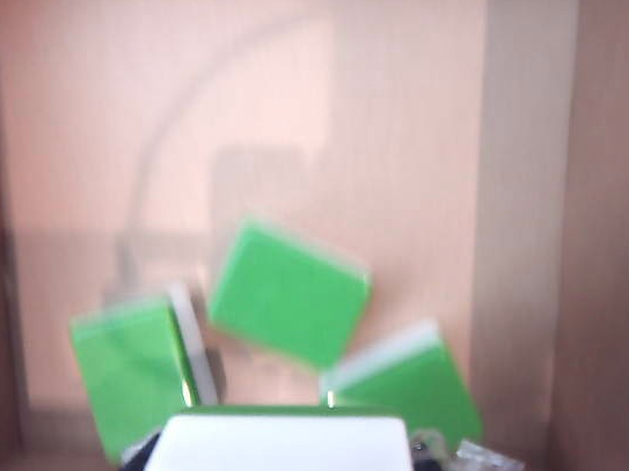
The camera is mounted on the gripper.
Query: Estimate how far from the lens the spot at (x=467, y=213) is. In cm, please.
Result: About 17.4 cm.
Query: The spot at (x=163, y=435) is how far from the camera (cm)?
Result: About 9.2 cm.
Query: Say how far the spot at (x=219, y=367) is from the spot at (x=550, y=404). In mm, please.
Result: About 116 mm.
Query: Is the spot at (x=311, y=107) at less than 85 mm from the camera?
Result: No.
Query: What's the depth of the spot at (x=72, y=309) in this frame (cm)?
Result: About 18.7 cm.
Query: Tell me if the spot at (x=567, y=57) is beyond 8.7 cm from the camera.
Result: Yes.
